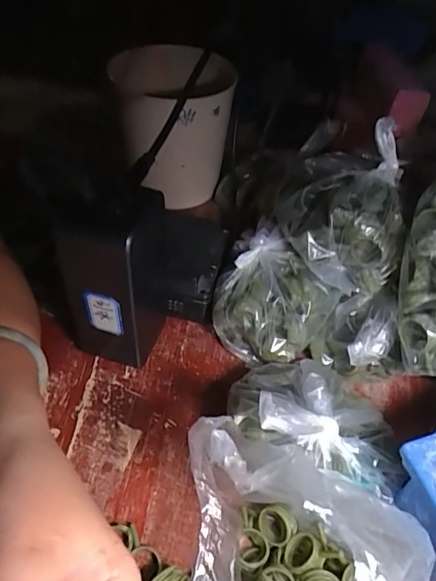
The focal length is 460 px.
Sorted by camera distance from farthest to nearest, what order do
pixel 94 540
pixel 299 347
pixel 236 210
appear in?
pixel 236 210
pixel 299 347
pixel 94 540

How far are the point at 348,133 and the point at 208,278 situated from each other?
0.43m

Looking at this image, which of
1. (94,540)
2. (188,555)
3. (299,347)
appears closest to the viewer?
(94,540)

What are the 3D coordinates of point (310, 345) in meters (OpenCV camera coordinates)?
(0.069, 0.041, 0.341)

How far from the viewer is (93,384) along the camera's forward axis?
1.083 feet

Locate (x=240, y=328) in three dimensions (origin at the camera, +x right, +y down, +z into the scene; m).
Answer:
(0.016, 0.028, 0.334)

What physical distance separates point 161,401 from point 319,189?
187 millimetres

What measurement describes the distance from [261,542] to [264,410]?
96 mm

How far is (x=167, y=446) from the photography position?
30.3cm

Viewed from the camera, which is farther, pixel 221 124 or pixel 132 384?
pixel 221 124

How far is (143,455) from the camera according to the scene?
0.30 m

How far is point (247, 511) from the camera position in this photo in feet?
0.88

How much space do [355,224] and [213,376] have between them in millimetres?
149

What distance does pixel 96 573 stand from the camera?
183mm

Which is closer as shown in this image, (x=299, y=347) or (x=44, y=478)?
(x=44, y=478)

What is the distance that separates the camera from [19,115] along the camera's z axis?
18.80 inches

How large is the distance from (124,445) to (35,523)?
0.422 feet

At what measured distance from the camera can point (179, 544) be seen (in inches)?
10.34

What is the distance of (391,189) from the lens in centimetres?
31.3

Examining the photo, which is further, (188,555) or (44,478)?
(188,555)

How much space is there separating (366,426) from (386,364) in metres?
0.07

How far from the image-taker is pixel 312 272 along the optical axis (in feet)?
1.05

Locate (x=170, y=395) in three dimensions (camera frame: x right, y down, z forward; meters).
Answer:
(-0.034, 0.076, 0.328)
